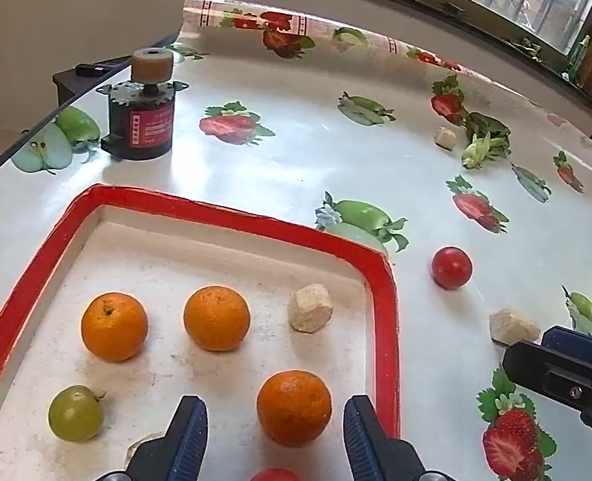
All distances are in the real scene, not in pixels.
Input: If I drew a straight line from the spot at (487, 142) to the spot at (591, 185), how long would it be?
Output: 34.2 centimeters
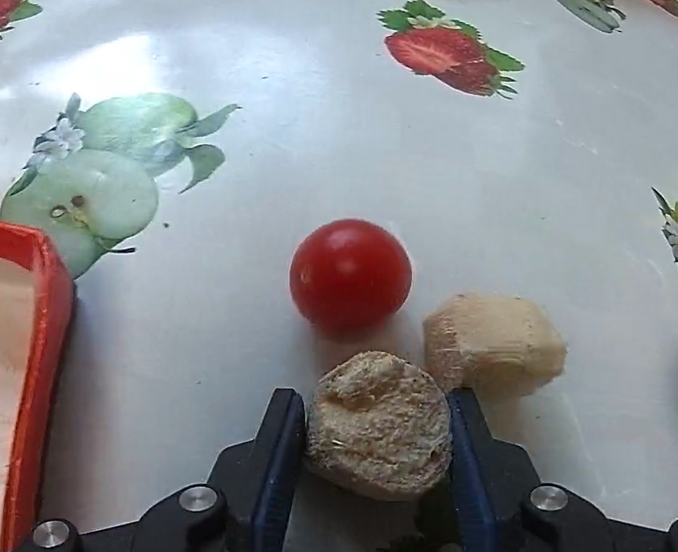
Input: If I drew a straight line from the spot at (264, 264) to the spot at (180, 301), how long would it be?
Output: 2.8 centimeters
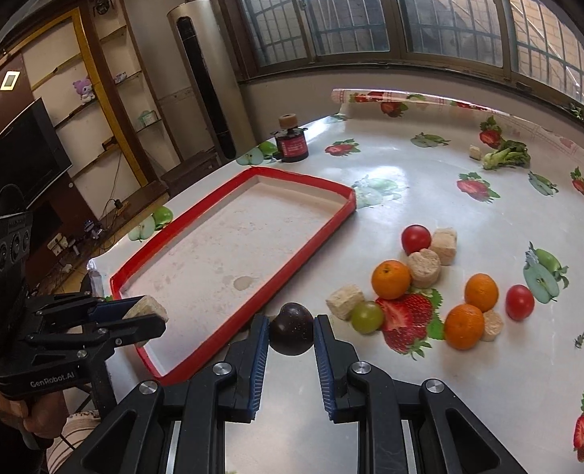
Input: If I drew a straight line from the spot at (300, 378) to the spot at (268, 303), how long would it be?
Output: 8.4 centimeters
